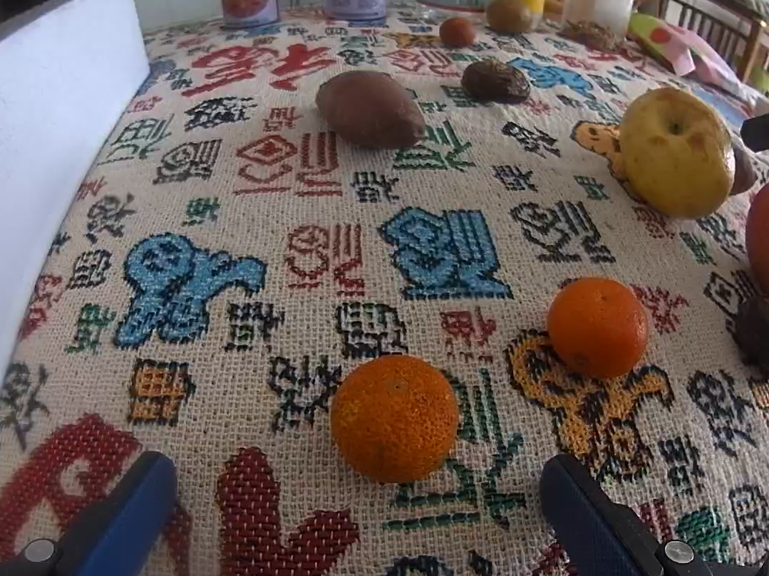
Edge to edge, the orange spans 1.2 in.
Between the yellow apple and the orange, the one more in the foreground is the orange.
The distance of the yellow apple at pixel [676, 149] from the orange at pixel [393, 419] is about 7.1 in.
